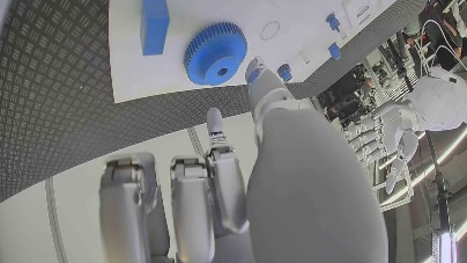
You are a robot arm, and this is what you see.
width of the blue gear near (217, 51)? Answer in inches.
2.3 inches.
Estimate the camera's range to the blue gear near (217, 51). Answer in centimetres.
12.1 centimetres.
